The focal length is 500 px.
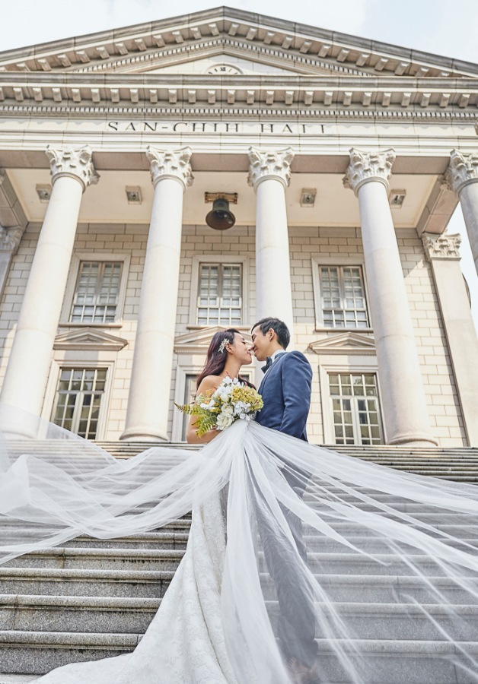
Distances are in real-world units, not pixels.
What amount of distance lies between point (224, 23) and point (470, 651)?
21.1m

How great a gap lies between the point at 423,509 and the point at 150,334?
10454 mm

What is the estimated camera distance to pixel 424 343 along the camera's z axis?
18562 mm

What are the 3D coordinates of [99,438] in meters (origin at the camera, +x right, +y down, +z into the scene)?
(-4.75, 3.30, 17.16)

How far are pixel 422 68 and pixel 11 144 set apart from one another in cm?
1395

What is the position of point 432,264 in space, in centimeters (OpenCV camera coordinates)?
(761, -303, 1983)

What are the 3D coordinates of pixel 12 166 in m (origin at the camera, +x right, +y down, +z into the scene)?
(-7.60, -5.91, 16.94)

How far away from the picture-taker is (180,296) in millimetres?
19688

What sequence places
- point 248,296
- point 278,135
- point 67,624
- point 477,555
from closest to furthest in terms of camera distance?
point 477,555 < point 67,624 < point 278,135 < point 248,296

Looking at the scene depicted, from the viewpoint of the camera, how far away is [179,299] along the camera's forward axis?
1969 centimetres

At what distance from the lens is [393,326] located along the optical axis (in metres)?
13.0

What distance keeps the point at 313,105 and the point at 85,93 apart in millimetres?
7511

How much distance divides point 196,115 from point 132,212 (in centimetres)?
507

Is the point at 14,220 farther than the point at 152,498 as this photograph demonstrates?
Yes

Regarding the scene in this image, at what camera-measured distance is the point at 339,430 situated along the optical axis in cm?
1766

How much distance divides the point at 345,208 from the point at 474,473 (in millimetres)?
13775

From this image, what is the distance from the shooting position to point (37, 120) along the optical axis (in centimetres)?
1666

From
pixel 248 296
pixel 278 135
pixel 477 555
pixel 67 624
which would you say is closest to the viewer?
pixel 477 555

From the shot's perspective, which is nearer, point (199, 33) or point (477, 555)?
point (477, 555)

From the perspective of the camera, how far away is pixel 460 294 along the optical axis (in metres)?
19.3

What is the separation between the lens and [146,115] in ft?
54.9

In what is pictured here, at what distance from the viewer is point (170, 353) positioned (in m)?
13.2

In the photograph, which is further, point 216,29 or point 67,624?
point 216,29
